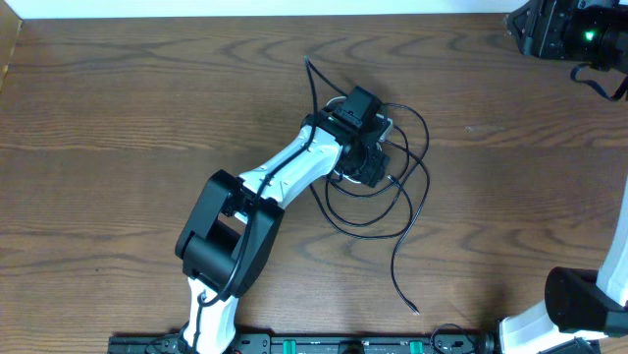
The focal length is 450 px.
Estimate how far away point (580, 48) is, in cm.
48.3
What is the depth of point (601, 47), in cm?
45.4
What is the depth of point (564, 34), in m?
0.500
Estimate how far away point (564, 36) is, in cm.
50.1
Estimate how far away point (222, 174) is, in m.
0.504
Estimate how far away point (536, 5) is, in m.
0.512
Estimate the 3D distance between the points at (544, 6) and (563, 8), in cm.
2.0
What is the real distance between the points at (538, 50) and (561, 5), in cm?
5.1
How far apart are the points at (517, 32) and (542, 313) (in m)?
0.351
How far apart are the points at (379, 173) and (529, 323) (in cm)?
34.1
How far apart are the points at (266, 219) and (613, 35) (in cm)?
39.2
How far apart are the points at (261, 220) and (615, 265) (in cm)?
34.3
